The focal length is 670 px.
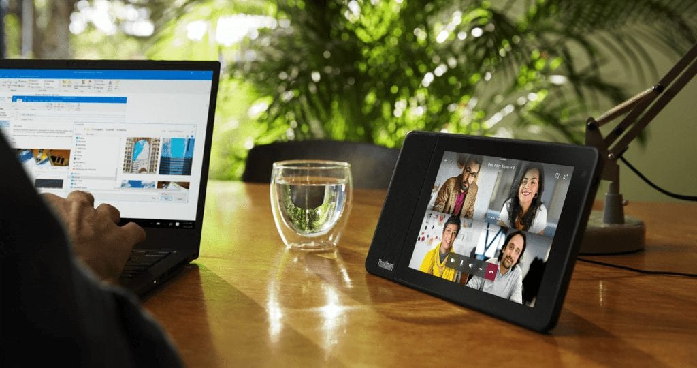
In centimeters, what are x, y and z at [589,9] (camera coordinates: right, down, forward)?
(93, -68, 262)

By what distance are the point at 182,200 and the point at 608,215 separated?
2.06ft

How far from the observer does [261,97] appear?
2867mm

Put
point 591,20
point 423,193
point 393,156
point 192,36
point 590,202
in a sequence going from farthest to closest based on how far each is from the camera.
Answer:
point 192,36
point 591,20
point 393,156
point 423,193
point 590,202

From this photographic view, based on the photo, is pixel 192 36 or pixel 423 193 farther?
pixel 192 36

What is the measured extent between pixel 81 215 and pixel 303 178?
338mm

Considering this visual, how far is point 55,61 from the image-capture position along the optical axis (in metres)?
1.03

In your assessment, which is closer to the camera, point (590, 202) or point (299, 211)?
point (590, 202)

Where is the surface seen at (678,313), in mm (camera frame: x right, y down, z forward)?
(345, 135, 704)

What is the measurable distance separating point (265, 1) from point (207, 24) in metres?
0.29

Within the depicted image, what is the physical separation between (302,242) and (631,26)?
8.32 ft

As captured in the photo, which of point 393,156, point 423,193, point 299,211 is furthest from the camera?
point 393,156

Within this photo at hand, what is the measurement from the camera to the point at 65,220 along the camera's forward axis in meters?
0.72

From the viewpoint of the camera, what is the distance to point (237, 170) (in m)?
3.06

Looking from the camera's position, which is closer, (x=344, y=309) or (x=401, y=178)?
(x=344, y=309)

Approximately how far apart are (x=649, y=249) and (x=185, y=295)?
69cm

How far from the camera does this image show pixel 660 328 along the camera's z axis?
2.15 feet

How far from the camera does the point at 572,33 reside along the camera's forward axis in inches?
105

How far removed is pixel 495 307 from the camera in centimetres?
67

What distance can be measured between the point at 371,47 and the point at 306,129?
1.43ft

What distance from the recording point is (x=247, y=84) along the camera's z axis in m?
2.95

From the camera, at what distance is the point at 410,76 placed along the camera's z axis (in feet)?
8.91

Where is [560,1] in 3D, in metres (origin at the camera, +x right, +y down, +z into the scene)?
(0.82, -0.71, 2.61)
